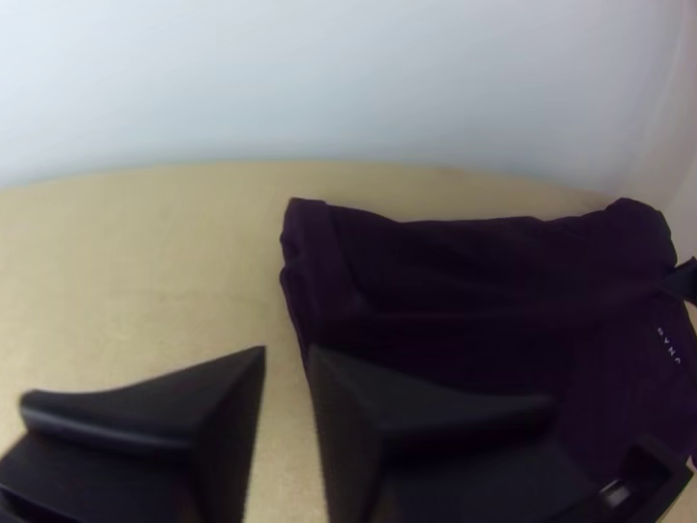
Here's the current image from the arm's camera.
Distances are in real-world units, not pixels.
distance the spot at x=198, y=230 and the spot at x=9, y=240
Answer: About 16.1 cm apart.
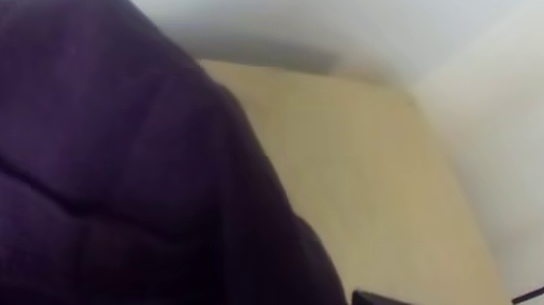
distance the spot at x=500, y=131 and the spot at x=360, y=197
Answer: About 149.6 cm apart.
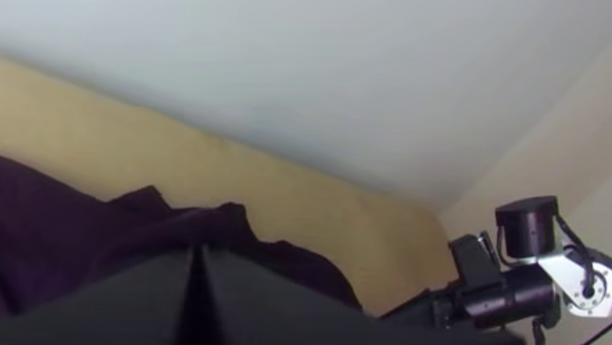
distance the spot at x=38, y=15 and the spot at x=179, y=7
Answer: About 18.6 cm apart.
